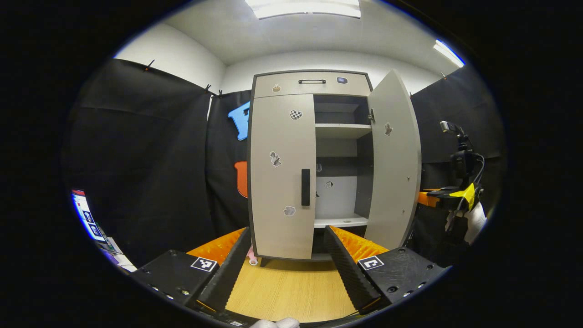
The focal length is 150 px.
Operator: Find a black vertical handle. Give the pixel, then the depth in cm.
Robot: 305,187, 49.6 cm
Operator: From where the camera stands, is point 226,77 or the shelves at 341,130 closer?
Robot: The shelves at 341,130
Operator: Point to the grey double-door shoe cabinet.
Robot: 319,86
Operator: Where along the depth axis is point 298,258, counting from the camera? Give it in cm.
Robot: 53.9 cm
